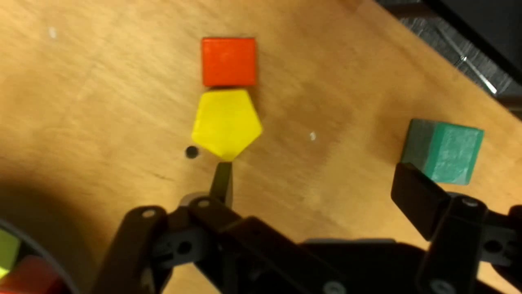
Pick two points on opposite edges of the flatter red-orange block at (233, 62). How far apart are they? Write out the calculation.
True size ~ 3.3 cm
Edge pixels: (202, 62), (256, 62)
Size in the image = 256 - 202 = 54 px
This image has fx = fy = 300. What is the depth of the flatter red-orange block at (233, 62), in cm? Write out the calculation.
Depth = focal length * true size / size in the image = 300 * 3.3 / 54 = 18.3 cm
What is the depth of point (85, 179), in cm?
19.9
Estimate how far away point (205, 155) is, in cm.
20.8
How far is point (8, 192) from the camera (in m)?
0.186
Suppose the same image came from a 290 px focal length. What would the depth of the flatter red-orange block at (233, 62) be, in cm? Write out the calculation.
Depth = focal length * true size / size in the image = 290 * 3.3 / 54 = 17.7 cm
